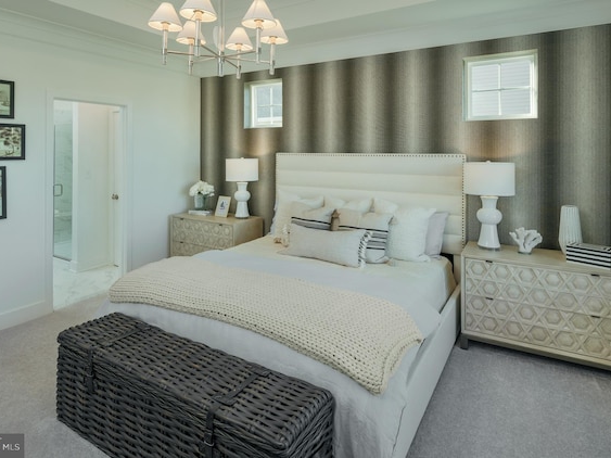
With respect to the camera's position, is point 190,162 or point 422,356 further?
point 190,162

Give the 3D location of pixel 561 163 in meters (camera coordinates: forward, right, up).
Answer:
(3.18, 1.93, 0.50)

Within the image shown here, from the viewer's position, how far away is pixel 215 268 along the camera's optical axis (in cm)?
266

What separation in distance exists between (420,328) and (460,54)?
8.07 feet

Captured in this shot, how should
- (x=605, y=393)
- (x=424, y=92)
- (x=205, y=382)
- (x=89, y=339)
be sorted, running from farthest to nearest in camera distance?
(x=424, y=92)
(x=605, y=393)
(x=89, y=339)
(x=205, y=382)

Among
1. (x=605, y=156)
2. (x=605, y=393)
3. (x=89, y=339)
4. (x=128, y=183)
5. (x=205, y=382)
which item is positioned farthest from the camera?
(x=128, y=183)

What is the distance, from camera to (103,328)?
2.24m

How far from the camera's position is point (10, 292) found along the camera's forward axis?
3.45 meters

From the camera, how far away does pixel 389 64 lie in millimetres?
3795

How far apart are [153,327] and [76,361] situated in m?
0.40

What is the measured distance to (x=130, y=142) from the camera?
433cm

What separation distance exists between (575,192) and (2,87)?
14.7ft

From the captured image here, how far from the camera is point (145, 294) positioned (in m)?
2.38

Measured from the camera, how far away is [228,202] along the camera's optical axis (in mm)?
4792

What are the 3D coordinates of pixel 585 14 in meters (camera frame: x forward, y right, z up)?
(3.03, 2.01, 1.54)

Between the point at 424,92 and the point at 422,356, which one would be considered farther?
the point at 424,92

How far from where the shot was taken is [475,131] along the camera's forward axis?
3470mm

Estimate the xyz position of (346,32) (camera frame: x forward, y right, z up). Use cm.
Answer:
(376, 37, 178)

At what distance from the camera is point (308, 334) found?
1827 mm

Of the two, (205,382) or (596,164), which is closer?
(205,382)

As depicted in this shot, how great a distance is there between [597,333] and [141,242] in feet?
13.8

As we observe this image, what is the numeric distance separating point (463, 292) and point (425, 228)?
56cm

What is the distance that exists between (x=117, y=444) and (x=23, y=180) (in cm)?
255
